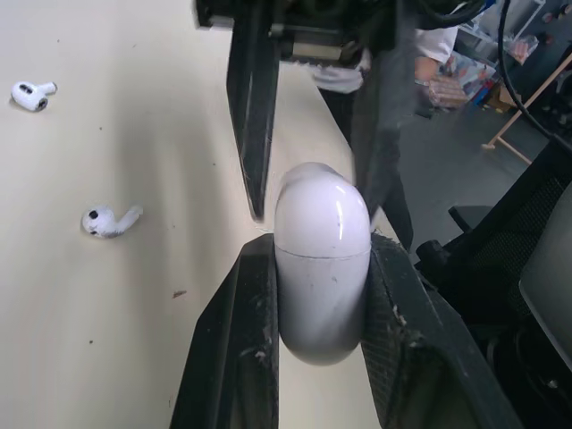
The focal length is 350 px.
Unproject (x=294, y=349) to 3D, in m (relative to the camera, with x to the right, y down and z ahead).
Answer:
(0.002, 0.028, 0.074)

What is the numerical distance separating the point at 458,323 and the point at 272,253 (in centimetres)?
3.8

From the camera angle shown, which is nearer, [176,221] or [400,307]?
[400,307]

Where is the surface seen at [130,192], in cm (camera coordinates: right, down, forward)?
(-9.0, -1.3, 20.2)

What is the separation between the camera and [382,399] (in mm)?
67

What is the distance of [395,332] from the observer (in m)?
0.061

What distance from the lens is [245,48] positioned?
0.365ft

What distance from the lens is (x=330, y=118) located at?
37.1 centimetres

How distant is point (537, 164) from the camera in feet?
1.458

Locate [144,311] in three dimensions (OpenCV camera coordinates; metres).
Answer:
(-0.063, 0.043, 0.155)

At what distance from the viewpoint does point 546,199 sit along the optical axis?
0.438 metres

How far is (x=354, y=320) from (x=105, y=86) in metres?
0.270

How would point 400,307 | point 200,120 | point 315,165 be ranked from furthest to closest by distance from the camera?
1. point 200,120
2. point 315,165
3. point 400,307

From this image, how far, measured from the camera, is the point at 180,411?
2.09 inches

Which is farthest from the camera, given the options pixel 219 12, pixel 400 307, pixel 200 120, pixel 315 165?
pixel 200 120

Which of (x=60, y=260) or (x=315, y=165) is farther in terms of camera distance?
(x=60, y=260)

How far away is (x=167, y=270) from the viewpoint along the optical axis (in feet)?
0.572

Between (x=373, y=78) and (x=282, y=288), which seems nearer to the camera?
(x=282, y=288)

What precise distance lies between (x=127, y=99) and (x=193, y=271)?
0.515 feet

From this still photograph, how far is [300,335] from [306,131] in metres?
0.277

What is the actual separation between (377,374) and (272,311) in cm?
2.6

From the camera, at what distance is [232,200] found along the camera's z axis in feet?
0.738
